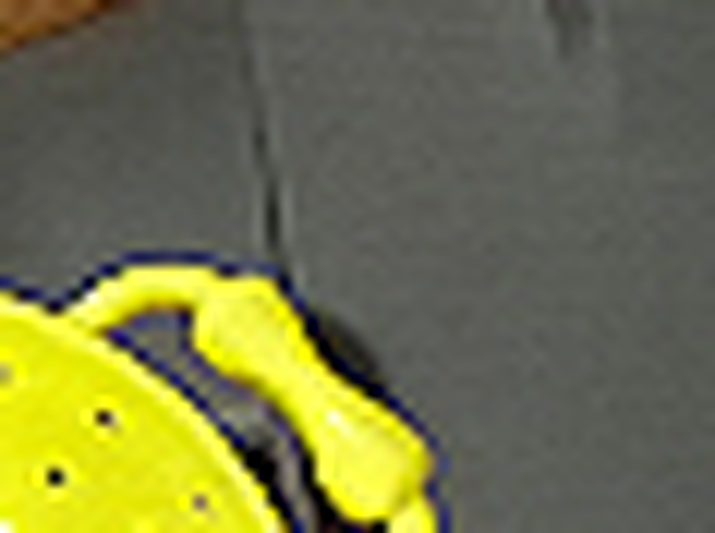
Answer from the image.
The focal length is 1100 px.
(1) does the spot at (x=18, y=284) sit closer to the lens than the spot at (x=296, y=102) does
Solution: Nope.
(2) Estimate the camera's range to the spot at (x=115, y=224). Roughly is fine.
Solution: 54 cm.
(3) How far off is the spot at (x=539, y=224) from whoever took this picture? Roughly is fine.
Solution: 43 cm.
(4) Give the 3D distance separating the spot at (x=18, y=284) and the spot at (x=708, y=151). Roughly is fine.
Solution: 33 cm.
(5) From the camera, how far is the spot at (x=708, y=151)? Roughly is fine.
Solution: 42 cm.
